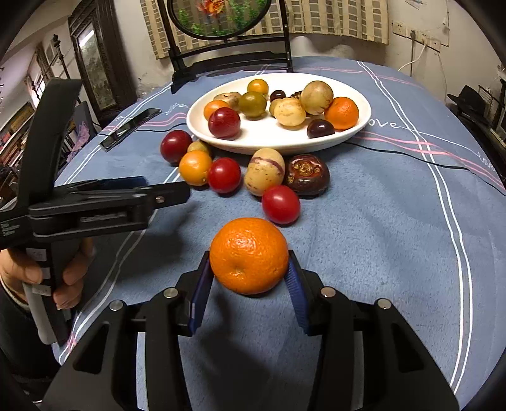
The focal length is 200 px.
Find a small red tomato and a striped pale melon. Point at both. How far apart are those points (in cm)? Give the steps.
Small red tomato: at (280, 204), depth ≈ 13.6 cm
Striped pale melon: at (264, 171), depth ≈ 14.6 cm
Difference in the image plane ≈ 2.7 cm
Depth difference = 14.6 - 13.6 = 1.0 cm
Distance = sqrt(difference in the image plane^2 + depth difference^2) = sqrt(2.7^2 + 1.0^2) = 2.9 cm
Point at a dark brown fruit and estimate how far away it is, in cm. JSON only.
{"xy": [307, 174], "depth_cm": 15.4}
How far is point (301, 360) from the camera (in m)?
0.086
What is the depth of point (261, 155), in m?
0.150
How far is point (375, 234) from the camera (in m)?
0.126
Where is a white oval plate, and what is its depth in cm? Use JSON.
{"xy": [278, 146], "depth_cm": 16.1}
